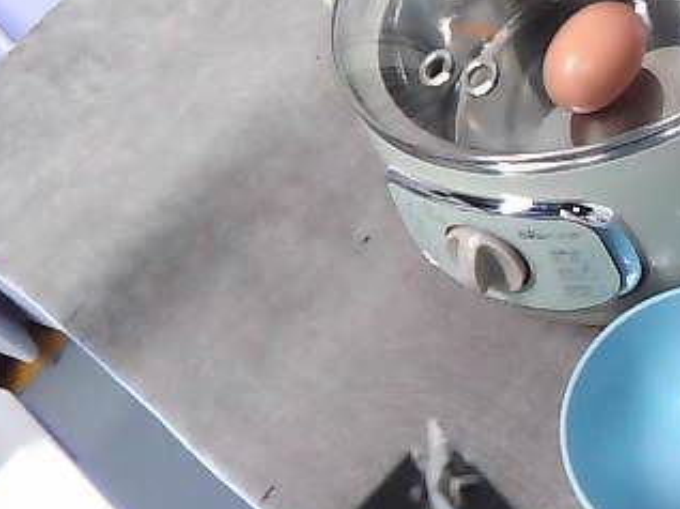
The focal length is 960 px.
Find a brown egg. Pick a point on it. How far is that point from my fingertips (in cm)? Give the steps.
Where the fingertips would meet: pixel (435, 474), depth: about 13.4 cm
Brown egg: pixel (593, 56), depth: about 44.8 cm
Forward = object depth - fingertip depth = 44.8 - 13.4 = 31.4 cm
Right of the fingertips: about 7.3 cm
Down from the fingertips: about -13.3 cm
Total distance = sqrt(forward^2 + right^2 + down^2) = sqrt(31.4^2 + 7.3^2 + (-13.3)^2) = 34.9 cm
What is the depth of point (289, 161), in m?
0.623
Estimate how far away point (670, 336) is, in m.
0.406
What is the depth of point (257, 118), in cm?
66.0
